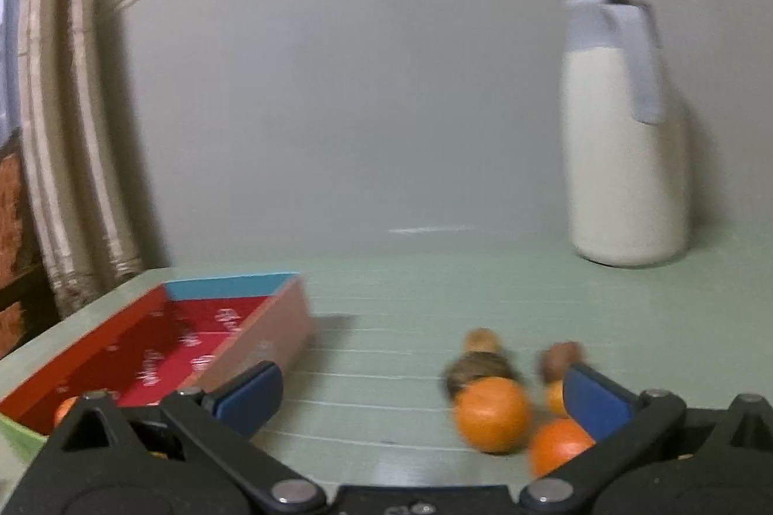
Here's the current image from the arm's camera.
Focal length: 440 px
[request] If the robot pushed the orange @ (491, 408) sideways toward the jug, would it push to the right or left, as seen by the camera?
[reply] right
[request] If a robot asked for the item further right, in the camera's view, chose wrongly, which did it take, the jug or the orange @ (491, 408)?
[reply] the orange
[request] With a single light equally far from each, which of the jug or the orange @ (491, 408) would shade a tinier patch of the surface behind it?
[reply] the orange
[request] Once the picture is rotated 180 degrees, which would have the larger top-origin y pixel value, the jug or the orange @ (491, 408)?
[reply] the jug
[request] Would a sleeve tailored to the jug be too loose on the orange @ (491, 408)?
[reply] yes
